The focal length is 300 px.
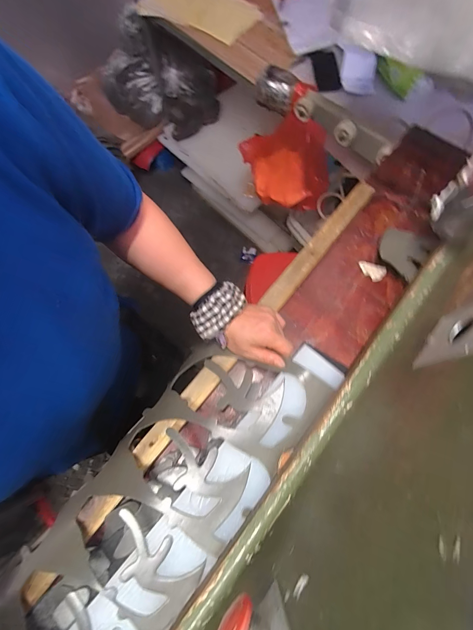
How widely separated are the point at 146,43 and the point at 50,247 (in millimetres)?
1441

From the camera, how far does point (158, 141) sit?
4.703 ft

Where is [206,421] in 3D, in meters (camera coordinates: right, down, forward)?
(-0.040, 0.145, 0.404)

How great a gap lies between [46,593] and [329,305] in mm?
547

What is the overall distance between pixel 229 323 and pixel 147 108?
1.338 m

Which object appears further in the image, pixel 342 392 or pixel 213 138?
pixel 213 138

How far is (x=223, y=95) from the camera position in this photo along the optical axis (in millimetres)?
1500

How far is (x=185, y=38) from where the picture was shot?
0.993 metres

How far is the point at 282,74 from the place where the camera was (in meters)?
0.704

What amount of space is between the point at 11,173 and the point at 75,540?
414 mm

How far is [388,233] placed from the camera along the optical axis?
539 millimetres

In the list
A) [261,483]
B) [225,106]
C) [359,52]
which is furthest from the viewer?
[225,106]

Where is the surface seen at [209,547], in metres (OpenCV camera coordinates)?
(-0.031, 0.279, 0.351)

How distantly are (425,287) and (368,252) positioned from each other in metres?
0.145

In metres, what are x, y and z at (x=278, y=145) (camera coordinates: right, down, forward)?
(0.126, -0.493, 0.911)

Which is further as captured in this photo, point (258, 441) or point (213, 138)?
point (213, 138)

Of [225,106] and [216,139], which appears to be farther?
[225,106]

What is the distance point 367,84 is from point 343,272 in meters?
0.730

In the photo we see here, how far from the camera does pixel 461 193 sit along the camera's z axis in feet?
1.188

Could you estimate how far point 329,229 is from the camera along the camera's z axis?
20.94 inches

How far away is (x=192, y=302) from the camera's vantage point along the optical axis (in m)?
0.433

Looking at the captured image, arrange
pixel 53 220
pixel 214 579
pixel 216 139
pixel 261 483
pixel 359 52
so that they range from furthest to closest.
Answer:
pixel 216 139
pixel 359 52
pixel 261 483
pixel 214 579
pixel 53 220

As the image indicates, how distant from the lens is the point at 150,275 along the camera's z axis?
421 mm
